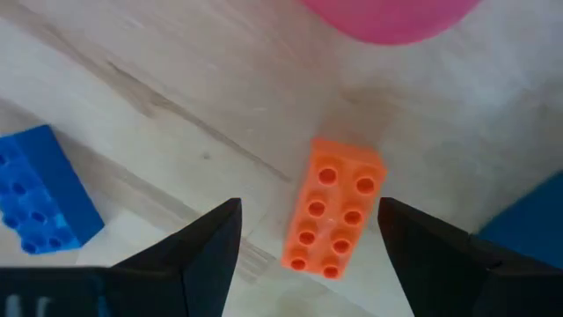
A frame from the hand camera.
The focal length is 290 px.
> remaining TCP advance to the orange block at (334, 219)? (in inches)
about 0.5 in
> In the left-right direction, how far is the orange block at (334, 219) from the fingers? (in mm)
12 mm to the right
